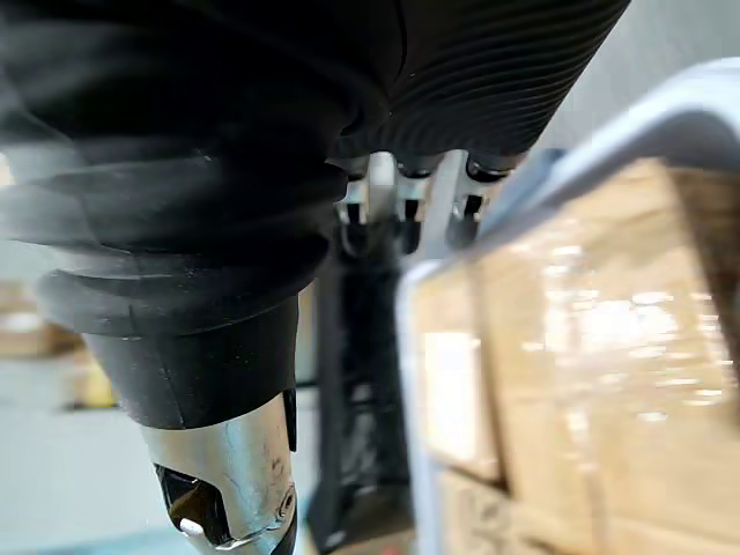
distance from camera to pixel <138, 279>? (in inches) 2.4 inches
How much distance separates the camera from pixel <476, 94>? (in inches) 3.1 inches
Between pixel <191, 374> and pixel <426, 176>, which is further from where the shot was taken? pixel <426, 176>
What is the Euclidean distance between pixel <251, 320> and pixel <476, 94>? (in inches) 2.9 inches
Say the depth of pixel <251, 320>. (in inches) 3.0 inches
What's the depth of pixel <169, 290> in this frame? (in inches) 2.4 inches
